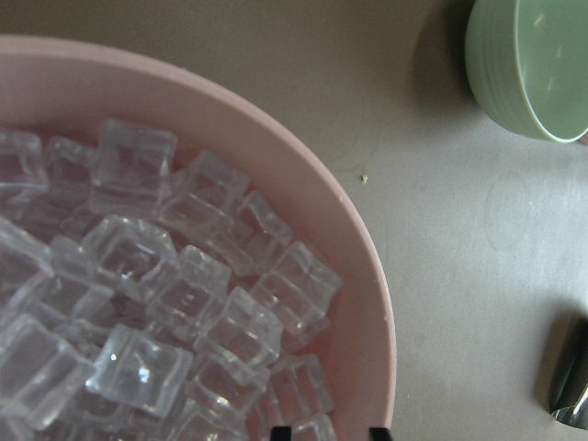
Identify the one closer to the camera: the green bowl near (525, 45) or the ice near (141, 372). Between the green bowl near (525, 45) and the ice near (141, 372), the one more in the foreground is the ice.
